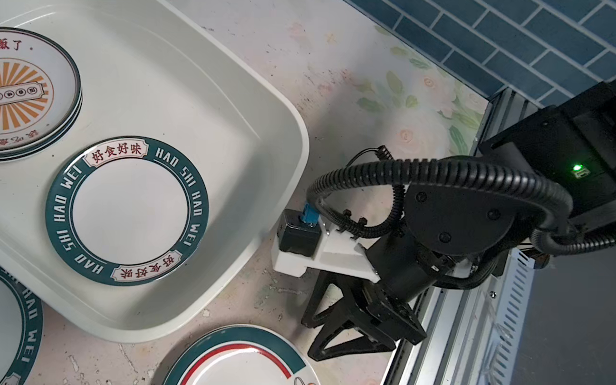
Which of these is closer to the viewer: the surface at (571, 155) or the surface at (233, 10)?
The surface at (571, 155).
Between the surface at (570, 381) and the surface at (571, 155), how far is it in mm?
414 mm.
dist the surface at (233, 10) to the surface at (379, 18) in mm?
351 mm.
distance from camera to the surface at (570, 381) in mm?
499 mm.
